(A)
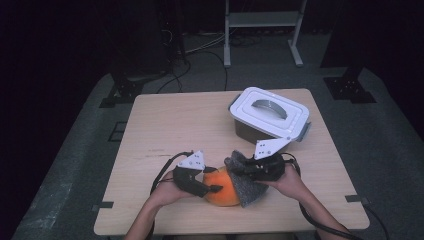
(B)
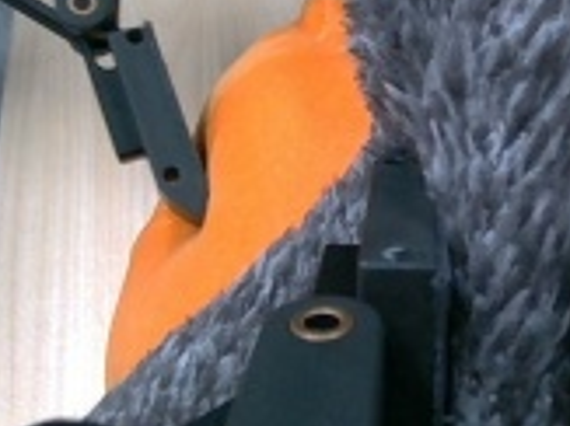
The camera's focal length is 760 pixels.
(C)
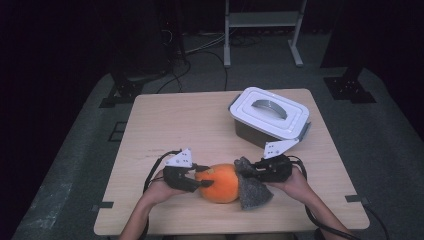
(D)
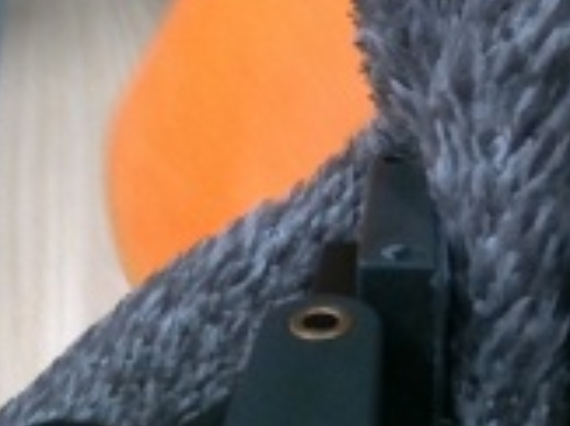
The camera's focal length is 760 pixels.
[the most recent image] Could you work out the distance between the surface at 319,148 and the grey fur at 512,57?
They're about 5.1 centimetres apart.
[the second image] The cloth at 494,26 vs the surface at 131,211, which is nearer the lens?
I'd say the cloth at 494,26.
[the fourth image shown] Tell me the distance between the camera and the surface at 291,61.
Estimated at 13.1 centimetres.
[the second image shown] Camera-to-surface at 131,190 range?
Looks like 28.7 centimetres.
